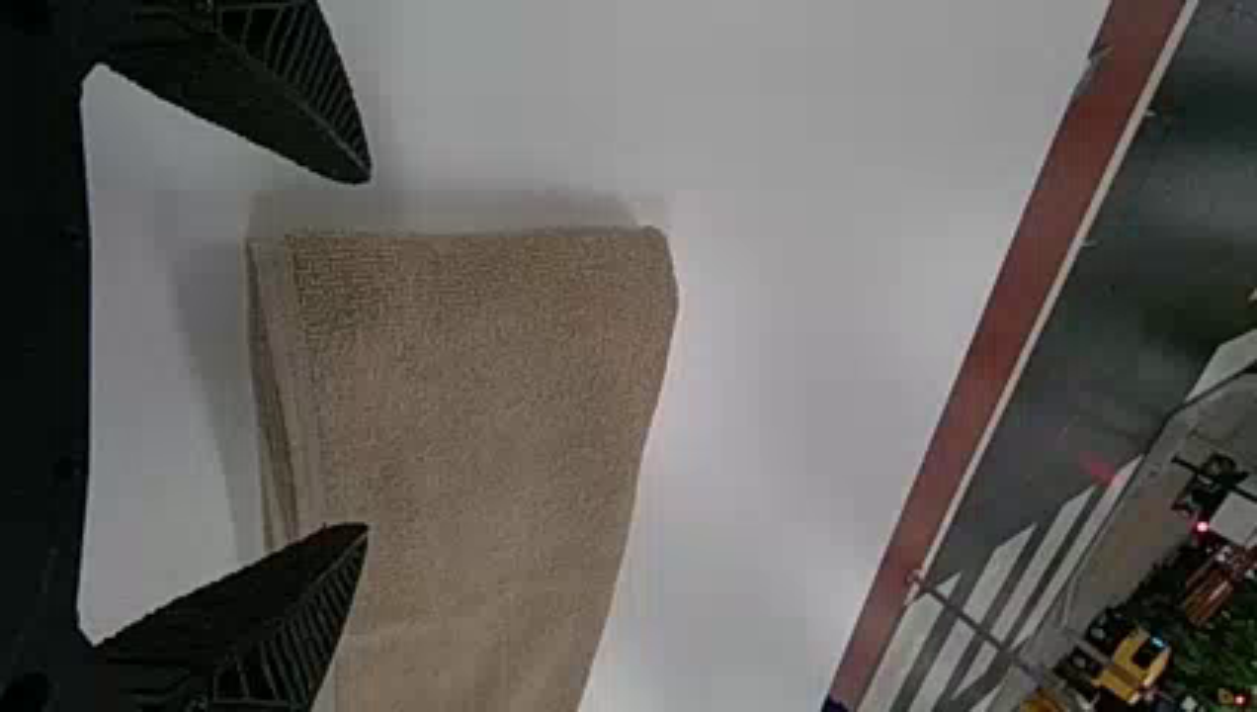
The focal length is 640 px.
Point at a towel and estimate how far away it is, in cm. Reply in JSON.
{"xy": [460, 354], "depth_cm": 24.2}
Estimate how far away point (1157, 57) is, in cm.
233.6
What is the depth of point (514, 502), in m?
0.292
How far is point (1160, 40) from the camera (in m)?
2.282
